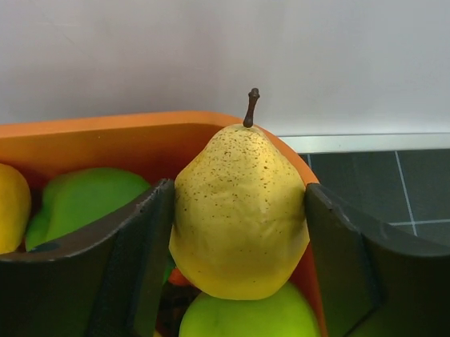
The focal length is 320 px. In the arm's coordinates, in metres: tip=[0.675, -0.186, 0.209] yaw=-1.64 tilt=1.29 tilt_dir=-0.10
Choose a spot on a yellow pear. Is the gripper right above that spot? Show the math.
Yellow pear: pixel (240, 236)
Where the gripper would land: (240, 189)
Gap right in the image ≈ -0.002 m
Gap up in the image ≈ -0.024 m
Image right, in the arm's axes = (cos(yaw), sin(yaw)) = (cos(-1.64), sin(-1.64)) = (-0.069, -0.998)
Image up, in the arm's axes = (-sin(yaw), cos(yaw)) = (0.998, -0.069)
Move = gap right × image right + gap up × image up = -0.002 × (-0.069, -0.998) + (-0.024) × (0.998, -0.069) = (-0.024, 0.004) m
Target = tip + move = (0.675, -0.186) + (-0.024, 0.004) = (0.651, -0.182) m
Length of the move = √((-0.024)² + 0.004²) = 0.024 m
Lined up (within 0.02 m)? 0.024 ≥ 0.02, so no
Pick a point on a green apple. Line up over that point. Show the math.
Green apple: pixel (283, 316)
Where the gripper would land: (240, 189)
Gap right in the image ≈ 0.024 m
Gap up in the image ≈ -0.056 m
Image right, in the arm's axes = (cos(yaw), sin(yaw)) = (cos(-1.64), sin(-1.64)) = (-0.069, -0.998)
Image up, in the arm's axes = (-sin(yaw), cos(yaw)) = (0.998, -0.069)
Move = gap right × image right + gap up × image up = 0.024 × (-0.069, -0.998) + (-0.056) × (0.998, -0.069) = (-0.058, -0.020) m
Target = tip + move = (0.675, -0.186) + (-0.058, -0.020) = (0.617, -0.206) m
Length of the move = √((-0.058)² + (-0.020)²) = 0.061 m
Lined up already (within 0.02 m)? 0.061 ≥ 0.02, so no
